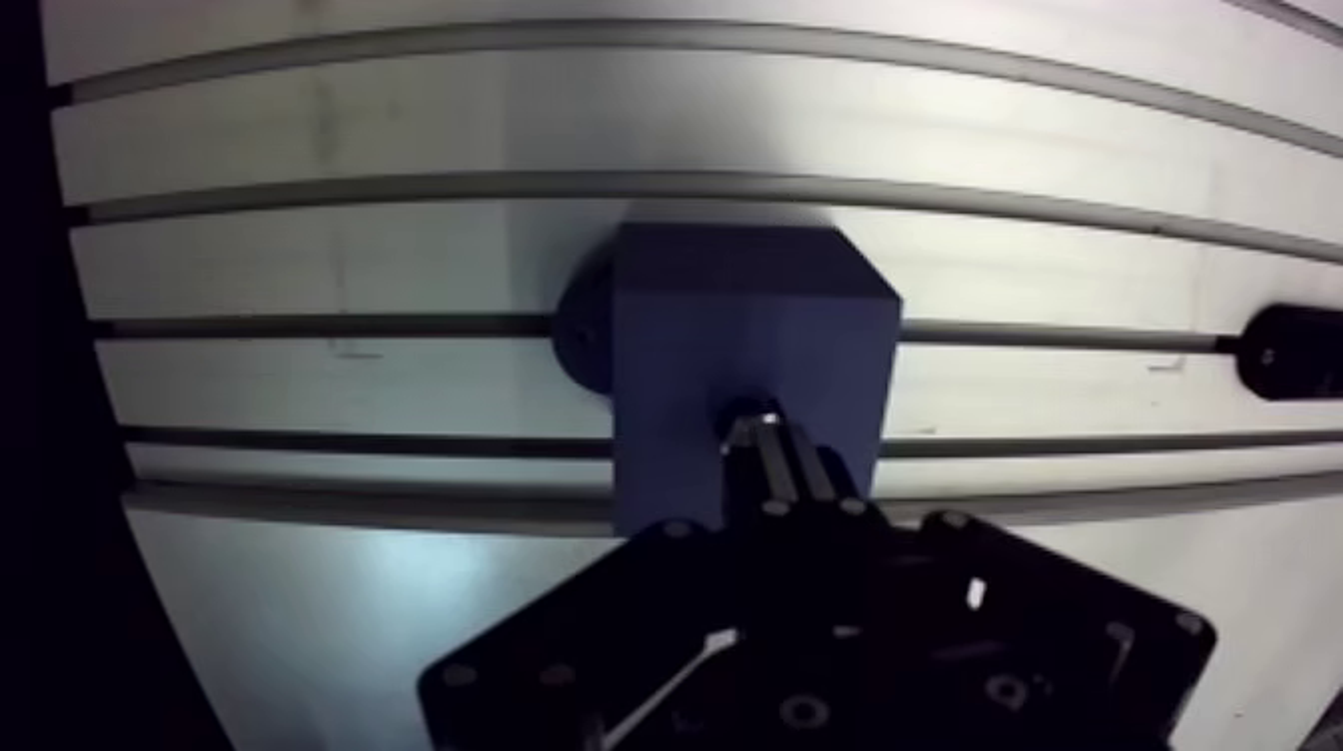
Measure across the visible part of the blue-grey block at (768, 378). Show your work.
Real size ≈ 7.3 cm
Edges: (614, 378), (888, 378)
Apparent size = 888 - 614 = 274 px
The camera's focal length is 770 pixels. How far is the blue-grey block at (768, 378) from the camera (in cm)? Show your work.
Distance from the camera = focal length * real size / apparent size = 770 * 7.3 / 274 = 20.5 cm
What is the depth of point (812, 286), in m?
0.20
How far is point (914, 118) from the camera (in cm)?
23.4
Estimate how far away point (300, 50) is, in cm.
22.6
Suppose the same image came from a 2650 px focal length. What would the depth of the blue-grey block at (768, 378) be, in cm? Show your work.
Distance from the camera = focal length * real size / apparent size = 2650 * 7.3 / 274 = 70.6 cm
